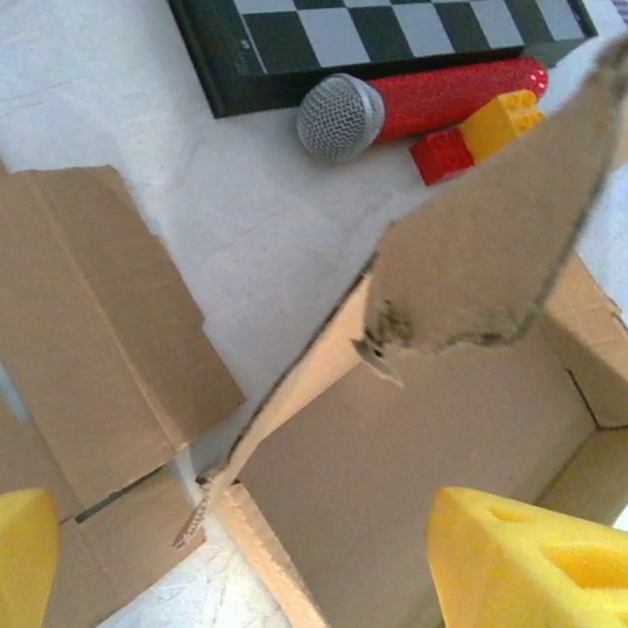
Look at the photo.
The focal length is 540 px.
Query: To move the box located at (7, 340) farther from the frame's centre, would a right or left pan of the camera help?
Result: right
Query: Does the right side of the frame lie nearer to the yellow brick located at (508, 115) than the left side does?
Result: yes
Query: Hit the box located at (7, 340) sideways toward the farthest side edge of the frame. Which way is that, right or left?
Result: right
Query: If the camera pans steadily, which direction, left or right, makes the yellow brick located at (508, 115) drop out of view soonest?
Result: left
